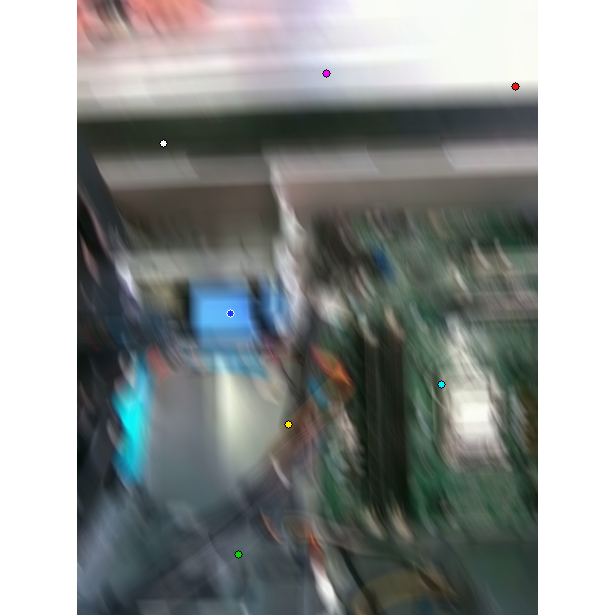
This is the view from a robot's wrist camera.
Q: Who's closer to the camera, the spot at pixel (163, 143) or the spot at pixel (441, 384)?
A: The spot at pixel (163, 143)
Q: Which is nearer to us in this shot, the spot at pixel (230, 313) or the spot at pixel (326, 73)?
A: The spot at pixel (230, 313)
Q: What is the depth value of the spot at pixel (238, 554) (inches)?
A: 9.6 inches
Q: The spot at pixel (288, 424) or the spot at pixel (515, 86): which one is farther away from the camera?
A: The spot at pixel (515, 86)
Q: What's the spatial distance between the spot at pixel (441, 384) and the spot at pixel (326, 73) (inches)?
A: 11.2 inches
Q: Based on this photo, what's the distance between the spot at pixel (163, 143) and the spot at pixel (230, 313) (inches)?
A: 3.0 inches
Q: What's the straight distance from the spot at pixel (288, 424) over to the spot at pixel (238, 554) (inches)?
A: 3.5 inches
